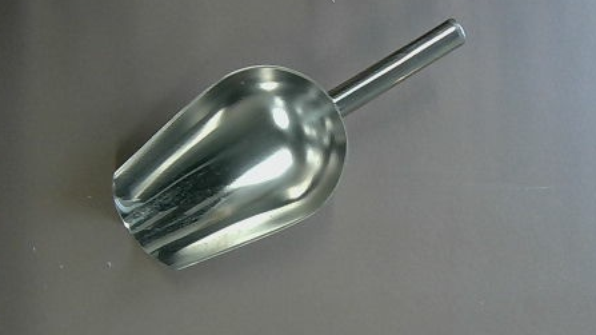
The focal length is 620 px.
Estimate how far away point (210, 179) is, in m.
0.380
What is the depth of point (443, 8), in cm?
44.7
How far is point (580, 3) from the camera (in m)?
0.480
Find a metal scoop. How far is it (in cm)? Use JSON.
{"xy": [247, 159], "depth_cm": 38.4}
